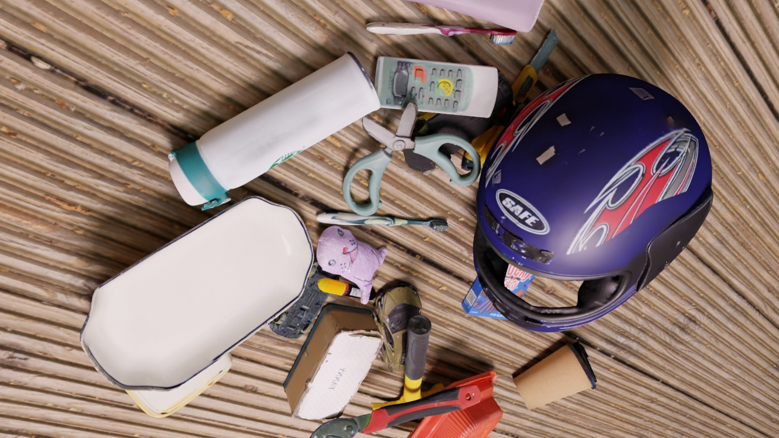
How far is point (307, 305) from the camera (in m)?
0.713
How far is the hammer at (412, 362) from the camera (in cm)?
83.0
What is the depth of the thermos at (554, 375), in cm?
100.8
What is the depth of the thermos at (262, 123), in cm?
58.3
